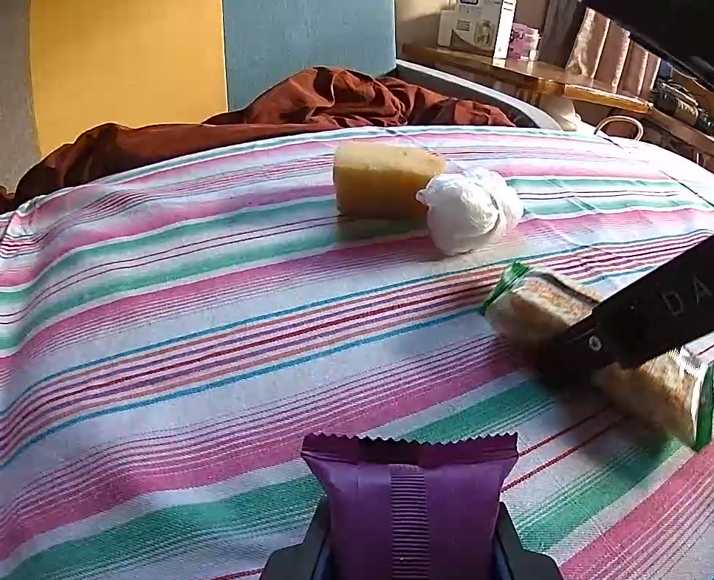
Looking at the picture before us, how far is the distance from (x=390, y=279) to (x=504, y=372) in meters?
0.075

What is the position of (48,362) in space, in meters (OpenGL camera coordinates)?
(-0.137, -0.022, -0.165)

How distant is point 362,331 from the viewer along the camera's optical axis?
0.609ft

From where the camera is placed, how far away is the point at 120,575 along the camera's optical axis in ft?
0.308

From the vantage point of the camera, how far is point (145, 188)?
0.308 meters

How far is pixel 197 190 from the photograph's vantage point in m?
0.305

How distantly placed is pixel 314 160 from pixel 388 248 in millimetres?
145

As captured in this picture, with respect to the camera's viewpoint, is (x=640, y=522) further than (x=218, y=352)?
No

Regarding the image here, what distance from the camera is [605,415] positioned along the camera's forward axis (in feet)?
0.490

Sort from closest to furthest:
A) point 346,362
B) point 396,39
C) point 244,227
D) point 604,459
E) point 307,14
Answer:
point 604,459, point 346,362, point 244,227, point 307,14, point 396,39

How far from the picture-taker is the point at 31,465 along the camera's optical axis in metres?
0.124

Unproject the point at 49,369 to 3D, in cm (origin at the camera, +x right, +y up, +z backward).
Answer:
(-13.3, -2.5, -16.1)

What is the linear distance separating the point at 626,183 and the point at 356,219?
31.2cm

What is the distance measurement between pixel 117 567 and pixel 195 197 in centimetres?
24.5

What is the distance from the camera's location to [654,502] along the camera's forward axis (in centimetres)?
11.6

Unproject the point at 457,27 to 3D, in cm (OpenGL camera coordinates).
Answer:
(26.0, 79.6, -116.2)

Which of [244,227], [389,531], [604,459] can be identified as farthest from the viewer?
[244,227]

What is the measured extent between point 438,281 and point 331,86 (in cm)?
45.3

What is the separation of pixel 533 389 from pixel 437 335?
0.149ft

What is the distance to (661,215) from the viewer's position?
34.9 cm

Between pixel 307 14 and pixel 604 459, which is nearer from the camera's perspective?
pixel 604 459

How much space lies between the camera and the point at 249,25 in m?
0.780

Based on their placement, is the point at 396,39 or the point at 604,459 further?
the point at 396,39
